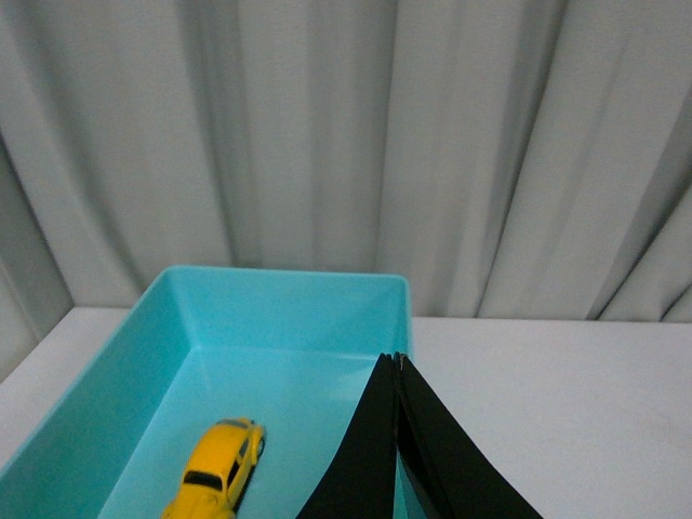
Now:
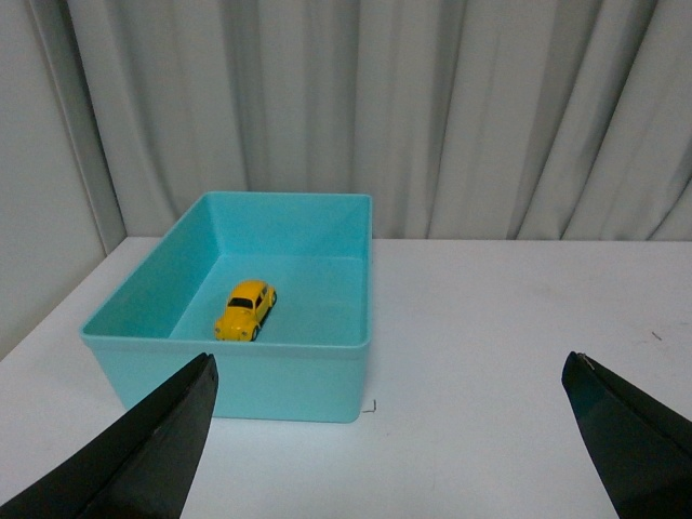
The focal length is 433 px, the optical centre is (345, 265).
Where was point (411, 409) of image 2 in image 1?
hidden
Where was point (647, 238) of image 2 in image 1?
out of view
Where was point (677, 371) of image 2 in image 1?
out of view
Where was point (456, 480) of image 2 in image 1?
out of view
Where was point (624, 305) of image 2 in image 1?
out of view
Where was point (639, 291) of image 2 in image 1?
out of view
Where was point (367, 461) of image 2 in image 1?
out of view
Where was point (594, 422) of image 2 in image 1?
on the gripper
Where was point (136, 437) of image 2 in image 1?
on the gripper
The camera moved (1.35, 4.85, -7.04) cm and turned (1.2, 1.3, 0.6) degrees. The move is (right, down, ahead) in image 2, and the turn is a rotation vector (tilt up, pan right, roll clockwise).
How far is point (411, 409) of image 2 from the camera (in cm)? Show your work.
Match in image 1: hidden, so can't triangulate
Depth by eye ≈ 40.8 cm
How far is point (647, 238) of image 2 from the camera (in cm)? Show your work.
Match in image 1: out of view, so can't triangulate
Depth by eye ≈ 67.7 cm
